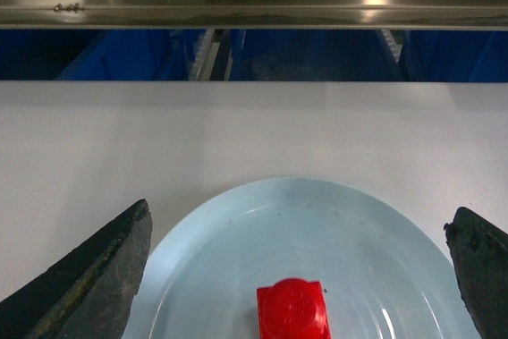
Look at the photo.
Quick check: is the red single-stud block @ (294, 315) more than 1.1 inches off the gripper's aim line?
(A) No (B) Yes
B
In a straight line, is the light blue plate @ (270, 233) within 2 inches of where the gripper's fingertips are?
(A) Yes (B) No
B
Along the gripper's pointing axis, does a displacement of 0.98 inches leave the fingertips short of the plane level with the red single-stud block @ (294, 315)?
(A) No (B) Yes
A
